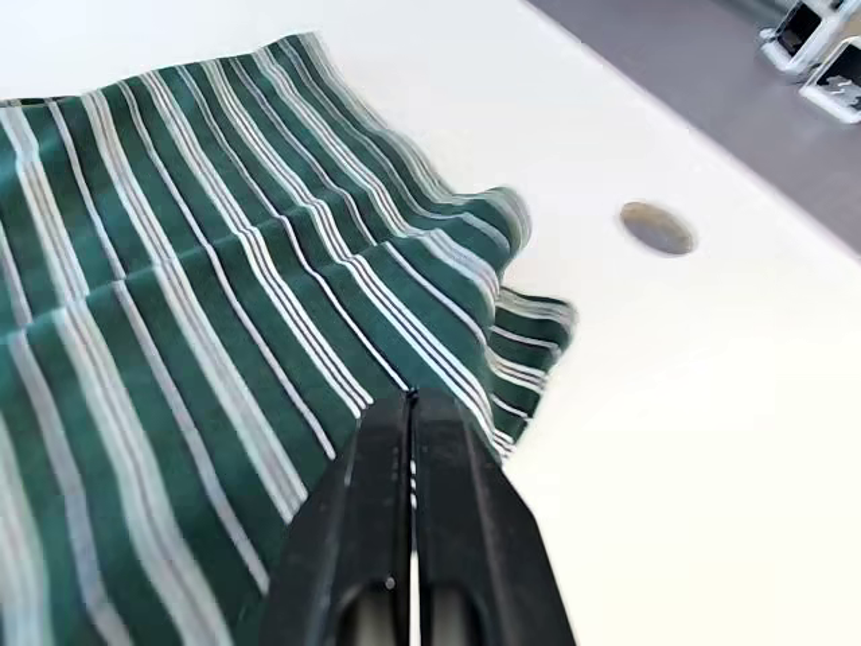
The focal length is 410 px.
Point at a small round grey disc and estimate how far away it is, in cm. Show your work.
Pixel: (658, 228)
Opposite edges: (621, 206), (693, 249)
Span in pixels = √((693 − 621)² + (249 − 206)²) = 84 px
Actual span ≈ 5.1 cm
Distance from the camera = focal length × actual span / span in pixels = 410 × 5.1 / 84 = 24.9 cm
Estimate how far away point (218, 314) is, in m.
0.169
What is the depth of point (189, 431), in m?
0.142
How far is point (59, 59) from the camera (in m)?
0.252
